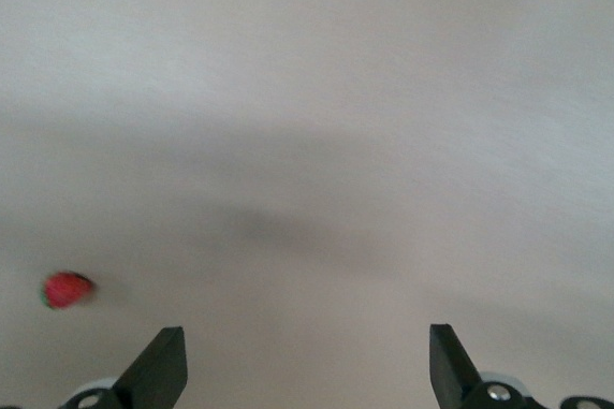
Can you see if the red strawberry @ (64, 288) is left of the fingertips?
Answer: Yep.
How far forward along the tool axis does the red strawberry @ (64, 288) sit relative to the gripper's fingertips? Answer in millimeters. Use a full sentence.
Answer: Along the gripper's pointing direction, the red strawberry @ (64, 288) lies ahead of the fingertips by 179 mm.
